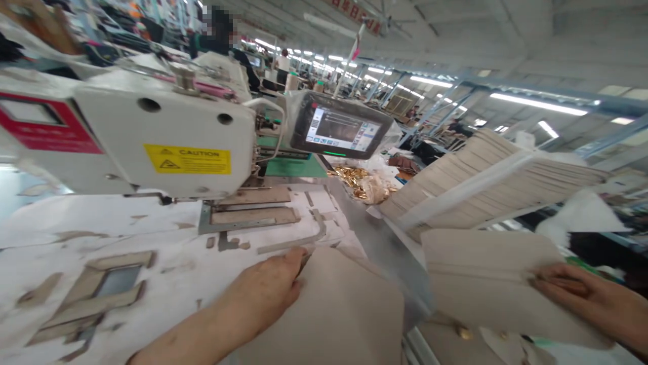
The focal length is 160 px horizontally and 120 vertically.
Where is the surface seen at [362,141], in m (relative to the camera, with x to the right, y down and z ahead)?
(0.083, -0.134, 0.382)

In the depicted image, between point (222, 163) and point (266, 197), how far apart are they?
191mm

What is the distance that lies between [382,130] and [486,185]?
255 mm

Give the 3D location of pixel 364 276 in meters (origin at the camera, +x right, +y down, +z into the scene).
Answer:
(0.064, 0.213, 0.281)

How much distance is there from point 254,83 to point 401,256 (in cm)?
226.6

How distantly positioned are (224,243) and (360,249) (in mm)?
255

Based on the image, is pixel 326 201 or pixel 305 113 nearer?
pixel 305 113

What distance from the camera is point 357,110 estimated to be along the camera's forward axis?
1.039 feet

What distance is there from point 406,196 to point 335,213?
19.8 cm

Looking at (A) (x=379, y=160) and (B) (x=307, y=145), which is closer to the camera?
(B) (x=307, y=145)

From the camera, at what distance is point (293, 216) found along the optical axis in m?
0.335

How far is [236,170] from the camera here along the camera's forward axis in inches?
7.45

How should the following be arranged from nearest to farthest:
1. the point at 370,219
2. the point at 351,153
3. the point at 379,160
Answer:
the point at 351,153 < the point at 370,219 < the point at 379,160

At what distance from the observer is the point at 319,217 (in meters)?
0.385

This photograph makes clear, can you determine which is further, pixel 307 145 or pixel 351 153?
pixel 351 153

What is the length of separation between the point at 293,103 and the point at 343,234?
365 millimetres

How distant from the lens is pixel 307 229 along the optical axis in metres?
0.347

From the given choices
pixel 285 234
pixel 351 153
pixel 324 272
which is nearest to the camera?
pixel 324 272

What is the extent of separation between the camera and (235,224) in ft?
0.910

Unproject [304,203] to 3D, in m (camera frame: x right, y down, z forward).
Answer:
(-0.058, 0.064, 0.412)

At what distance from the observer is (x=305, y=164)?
61.3cm

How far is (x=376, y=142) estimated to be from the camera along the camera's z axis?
395mm

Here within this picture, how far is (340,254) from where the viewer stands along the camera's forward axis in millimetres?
311
